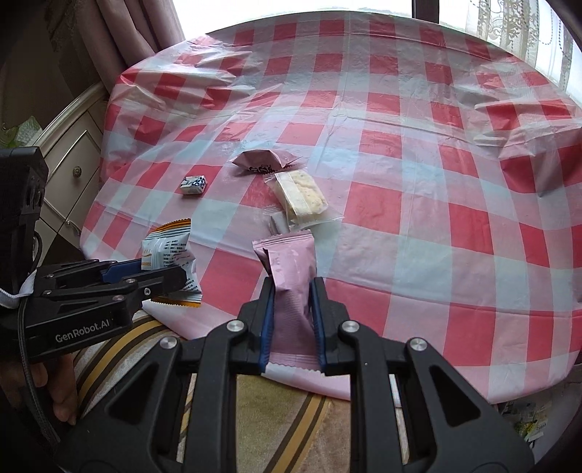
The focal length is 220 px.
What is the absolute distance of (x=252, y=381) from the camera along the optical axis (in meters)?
0.131

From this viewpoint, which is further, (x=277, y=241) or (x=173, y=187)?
(x=173, y=187)

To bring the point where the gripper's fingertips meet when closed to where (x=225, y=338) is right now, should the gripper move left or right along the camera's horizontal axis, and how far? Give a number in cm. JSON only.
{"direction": "left", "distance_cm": 2.6}

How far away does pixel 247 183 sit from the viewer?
25.6 cm

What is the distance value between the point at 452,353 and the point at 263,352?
0.159 metres

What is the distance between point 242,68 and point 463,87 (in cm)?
46.4

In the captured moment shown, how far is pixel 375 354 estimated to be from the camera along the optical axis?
61mm

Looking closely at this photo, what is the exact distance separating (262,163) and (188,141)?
191 millimetres

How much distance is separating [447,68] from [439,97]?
92 mm

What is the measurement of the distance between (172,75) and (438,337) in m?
0.587

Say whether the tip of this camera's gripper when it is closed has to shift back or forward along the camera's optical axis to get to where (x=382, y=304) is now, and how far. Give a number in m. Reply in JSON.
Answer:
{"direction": "forward", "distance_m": 0.032}

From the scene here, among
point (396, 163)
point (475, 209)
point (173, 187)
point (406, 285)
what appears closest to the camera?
point (406, 285)

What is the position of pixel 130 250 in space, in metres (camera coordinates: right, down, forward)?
(-0.214, 0.032, 0.233)

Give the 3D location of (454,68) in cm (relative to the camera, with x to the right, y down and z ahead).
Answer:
(31.4, -31.0, 26.9)

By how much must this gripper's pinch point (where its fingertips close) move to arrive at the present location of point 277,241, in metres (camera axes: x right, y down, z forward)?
(-0.011, -0.028, 0.003)

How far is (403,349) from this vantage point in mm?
66

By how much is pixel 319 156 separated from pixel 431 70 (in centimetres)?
31.5

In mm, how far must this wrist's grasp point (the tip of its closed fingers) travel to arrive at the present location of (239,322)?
54

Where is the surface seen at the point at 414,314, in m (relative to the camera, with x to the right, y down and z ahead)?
(0.096, 0.071, 0.151)

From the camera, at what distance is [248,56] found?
1.349 ft

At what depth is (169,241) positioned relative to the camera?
0.507 feet

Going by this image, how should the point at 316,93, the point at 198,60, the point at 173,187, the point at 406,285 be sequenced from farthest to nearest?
the point at 198,60 → the point at 316,93 → the point at 173,187 → the point at 406,285

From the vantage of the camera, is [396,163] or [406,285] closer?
[406,285]

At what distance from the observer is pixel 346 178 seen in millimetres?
238

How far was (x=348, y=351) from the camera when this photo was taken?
69mm

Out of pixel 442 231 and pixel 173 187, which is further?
pixel 173 187

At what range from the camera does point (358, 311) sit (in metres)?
0.161
